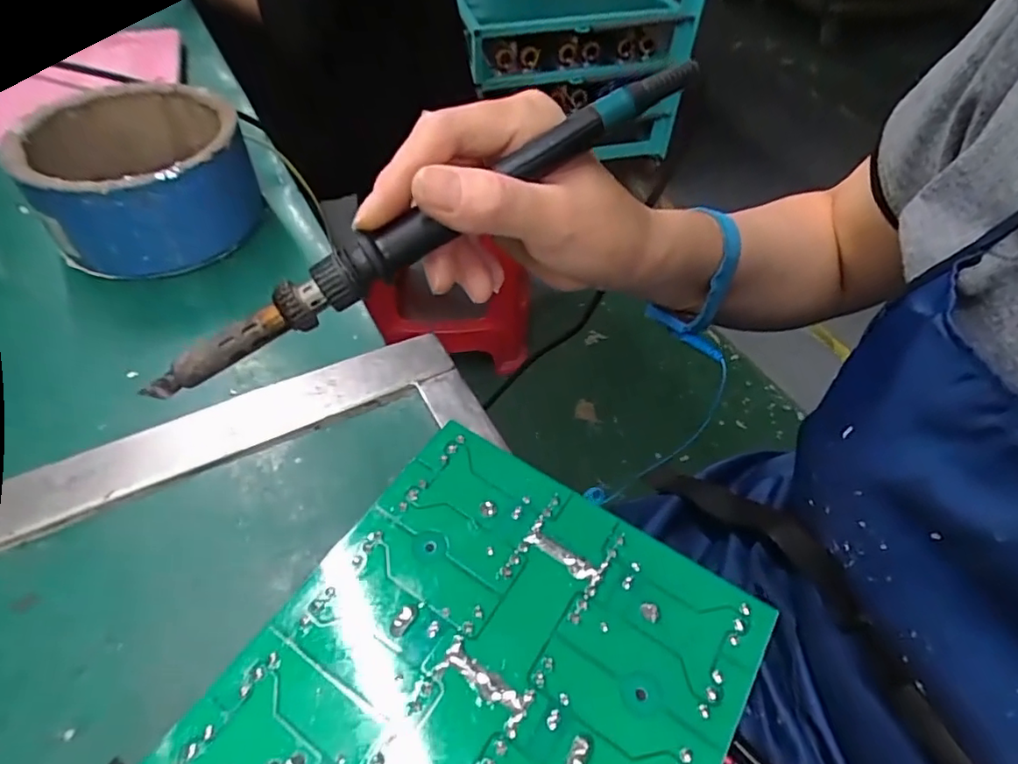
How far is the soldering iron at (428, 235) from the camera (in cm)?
20.7
